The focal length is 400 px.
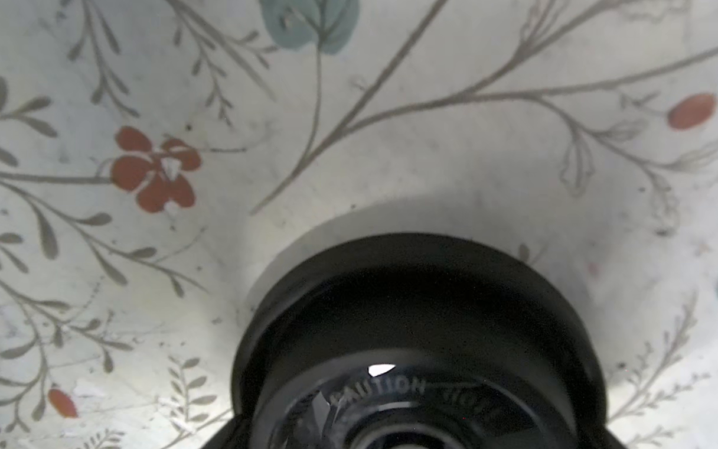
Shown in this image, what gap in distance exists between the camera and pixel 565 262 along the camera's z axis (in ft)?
0.264

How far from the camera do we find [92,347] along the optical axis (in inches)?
4.56

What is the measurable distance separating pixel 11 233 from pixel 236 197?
0.182ft

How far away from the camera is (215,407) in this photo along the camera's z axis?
11.8 cm

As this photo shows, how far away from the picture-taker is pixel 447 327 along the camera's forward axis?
73 millimetres

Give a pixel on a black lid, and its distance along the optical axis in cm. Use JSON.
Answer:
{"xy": [414, 333], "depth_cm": 7.3}

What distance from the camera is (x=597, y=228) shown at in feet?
0.250

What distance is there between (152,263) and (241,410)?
38mm

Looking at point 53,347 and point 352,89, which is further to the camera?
point 53,347

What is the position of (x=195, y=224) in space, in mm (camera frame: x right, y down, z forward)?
(-35, 0, 94)

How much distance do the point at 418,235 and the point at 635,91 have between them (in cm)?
4.8

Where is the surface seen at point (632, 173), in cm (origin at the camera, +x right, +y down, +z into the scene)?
(5.3, -0.9, 7.0)

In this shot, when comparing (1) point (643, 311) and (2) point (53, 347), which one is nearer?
(1) point (643, 311)

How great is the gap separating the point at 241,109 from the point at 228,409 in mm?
79

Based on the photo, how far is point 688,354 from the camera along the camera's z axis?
0.084 metres

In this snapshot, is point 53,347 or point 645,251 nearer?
point 645,251

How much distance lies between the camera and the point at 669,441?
3.77 inches

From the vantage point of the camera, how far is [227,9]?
0.073 metres
